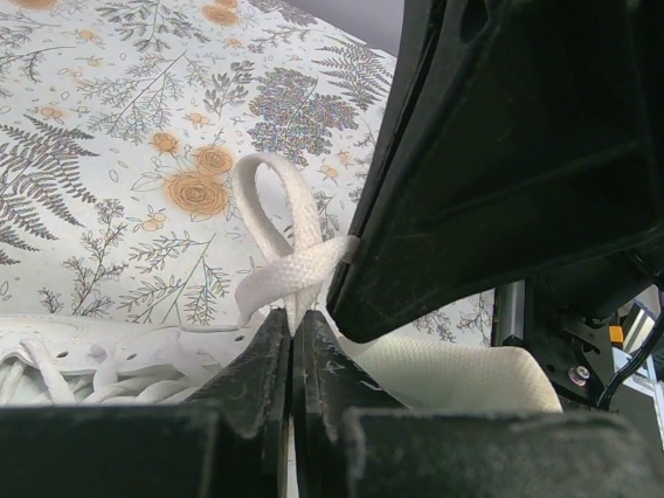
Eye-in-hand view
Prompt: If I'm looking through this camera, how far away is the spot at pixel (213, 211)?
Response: roughly 34.9 centimeters

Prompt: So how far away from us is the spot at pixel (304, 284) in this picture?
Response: roughly 12.7 centimeters

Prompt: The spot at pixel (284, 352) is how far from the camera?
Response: roughly 10.5 centimeters

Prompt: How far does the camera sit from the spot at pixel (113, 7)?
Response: roughly 47.4 centimeters

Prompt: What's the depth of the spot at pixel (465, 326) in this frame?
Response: roughly 36.7 centimeters

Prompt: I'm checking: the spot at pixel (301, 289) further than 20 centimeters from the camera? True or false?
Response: false

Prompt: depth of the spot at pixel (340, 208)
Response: roughly 40.2 centimeters

